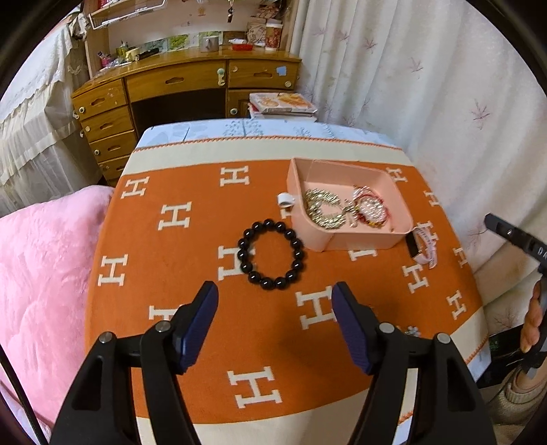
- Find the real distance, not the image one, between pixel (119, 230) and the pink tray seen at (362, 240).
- 0.344 metres
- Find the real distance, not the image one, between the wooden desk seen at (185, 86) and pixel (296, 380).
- 1.102 metres
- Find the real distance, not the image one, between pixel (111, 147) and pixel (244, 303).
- 1.224 metres
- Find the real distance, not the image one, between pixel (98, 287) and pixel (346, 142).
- 0.550 metres
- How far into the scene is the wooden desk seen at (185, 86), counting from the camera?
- 0.747 metres
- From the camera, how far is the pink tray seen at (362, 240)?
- 0.258 metres
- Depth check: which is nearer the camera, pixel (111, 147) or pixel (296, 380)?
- Pixel (296, 380)
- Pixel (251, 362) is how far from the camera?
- 0.192 metres
